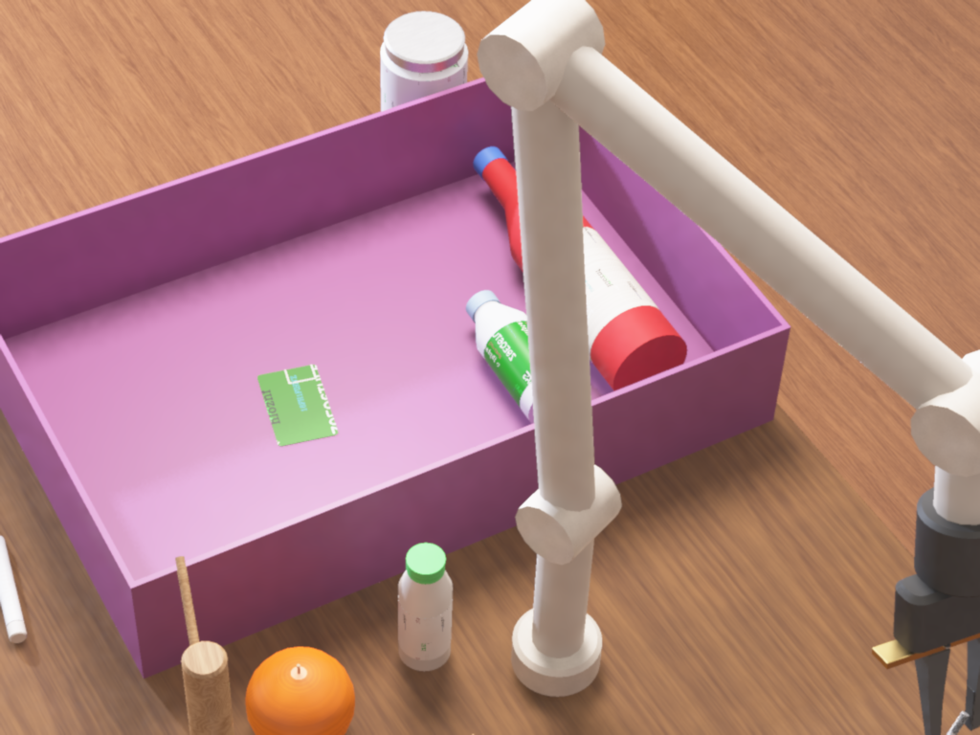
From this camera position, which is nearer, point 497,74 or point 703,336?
point 497,74

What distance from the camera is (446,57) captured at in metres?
2.12

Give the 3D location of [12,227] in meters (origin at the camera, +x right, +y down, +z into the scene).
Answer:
(-0.677, -0.199, 3.253)

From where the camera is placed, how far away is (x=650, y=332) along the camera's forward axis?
1.99 metres

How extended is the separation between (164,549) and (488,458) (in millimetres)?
287

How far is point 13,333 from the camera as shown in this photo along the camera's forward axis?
2065mm

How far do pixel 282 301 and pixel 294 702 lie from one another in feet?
1.61

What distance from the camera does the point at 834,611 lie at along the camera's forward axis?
6.207ft

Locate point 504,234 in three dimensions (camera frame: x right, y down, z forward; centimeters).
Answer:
(1.4, -12.6, 217.4)

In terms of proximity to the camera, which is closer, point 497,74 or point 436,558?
point 497,74

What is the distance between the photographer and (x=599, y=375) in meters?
2.06

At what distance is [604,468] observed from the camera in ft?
6.39

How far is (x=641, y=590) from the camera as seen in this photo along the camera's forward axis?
190.0 cm

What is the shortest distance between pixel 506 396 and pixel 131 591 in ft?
1.43

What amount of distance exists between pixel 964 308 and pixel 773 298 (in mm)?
266

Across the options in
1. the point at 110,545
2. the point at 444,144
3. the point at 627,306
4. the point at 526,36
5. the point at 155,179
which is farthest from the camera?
the point at 155,179

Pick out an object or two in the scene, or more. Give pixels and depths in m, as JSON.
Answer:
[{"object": "card", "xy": [297, 405], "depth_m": 2.021}]

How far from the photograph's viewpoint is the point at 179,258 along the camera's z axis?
2104mm
